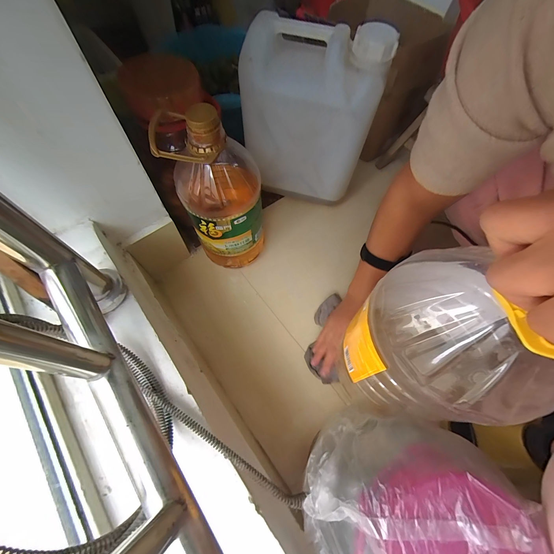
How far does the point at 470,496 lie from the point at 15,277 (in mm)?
444

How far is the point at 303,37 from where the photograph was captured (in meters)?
0.451

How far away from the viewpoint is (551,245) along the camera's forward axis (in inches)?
4.35

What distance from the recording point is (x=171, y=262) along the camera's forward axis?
1.960 feet

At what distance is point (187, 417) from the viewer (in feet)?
0.959

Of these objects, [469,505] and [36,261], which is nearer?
[469,505]

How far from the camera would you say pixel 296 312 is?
615mm

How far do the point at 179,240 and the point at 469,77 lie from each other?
51.9 centimetres

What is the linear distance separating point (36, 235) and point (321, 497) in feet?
1.191

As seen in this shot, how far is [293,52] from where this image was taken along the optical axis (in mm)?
456

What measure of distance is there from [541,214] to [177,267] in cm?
60.9

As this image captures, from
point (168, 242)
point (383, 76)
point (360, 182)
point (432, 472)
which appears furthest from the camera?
point (360, 182)

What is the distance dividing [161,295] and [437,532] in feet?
1.836

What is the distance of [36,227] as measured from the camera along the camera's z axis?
0.243 m

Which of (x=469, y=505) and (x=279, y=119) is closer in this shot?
(x=469, y=505)

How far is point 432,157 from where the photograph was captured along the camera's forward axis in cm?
27.4

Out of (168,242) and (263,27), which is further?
(168,242)

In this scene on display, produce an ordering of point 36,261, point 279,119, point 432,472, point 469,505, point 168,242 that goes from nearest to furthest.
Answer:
point 469,505 < point 432,472 < point 36,261 < point 279,119 < point 168,242

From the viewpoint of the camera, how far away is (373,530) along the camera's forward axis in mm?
202

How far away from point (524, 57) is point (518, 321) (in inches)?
6.43

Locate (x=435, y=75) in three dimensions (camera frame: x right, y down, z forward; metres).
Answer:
(0.375, -0.478, 0.614)

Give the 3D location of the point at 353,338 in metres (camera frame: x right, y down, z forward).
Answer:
(0.091, 0.072, 0.306)

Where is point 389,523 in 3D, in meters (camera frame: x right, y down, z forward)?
(0.087, 0.191, 0.201)
